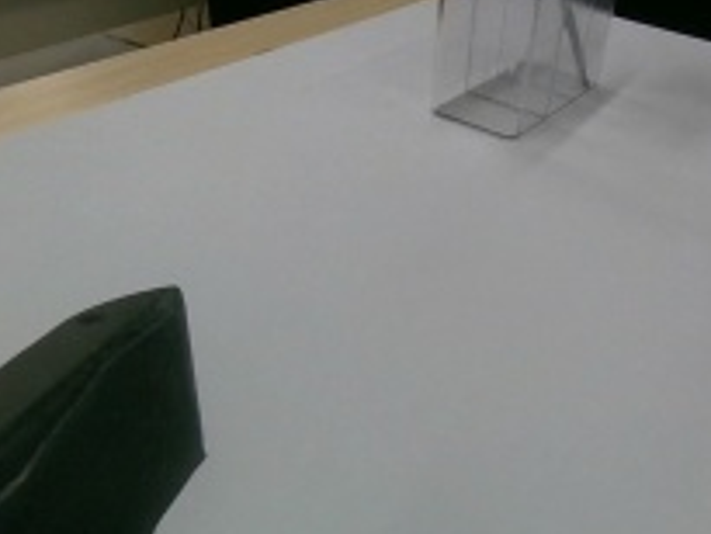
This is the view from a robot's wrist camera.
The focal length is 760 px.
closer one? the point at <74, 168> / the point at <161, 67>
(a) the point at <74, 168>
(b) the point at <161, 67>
(a)
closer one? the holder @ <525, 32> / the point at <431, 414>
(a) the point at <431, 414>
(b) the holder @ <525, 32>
(a)
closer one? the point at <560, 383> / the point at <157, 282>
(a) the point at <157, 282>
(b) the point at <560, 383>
(b)
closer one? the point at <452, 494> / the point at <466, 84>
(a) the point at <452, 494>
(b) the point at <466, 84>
(a)
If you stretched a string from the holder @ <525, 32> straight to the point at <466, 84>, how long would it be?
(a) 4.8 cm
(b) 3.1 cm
(a)
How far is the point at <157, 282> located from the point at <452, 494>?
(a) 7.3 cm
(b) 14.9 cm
(b)
